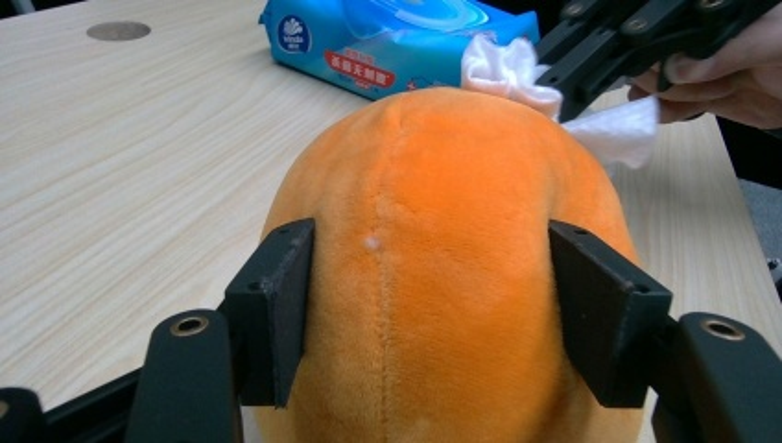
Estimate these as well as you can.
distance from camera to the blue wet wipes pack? 11.0 inches
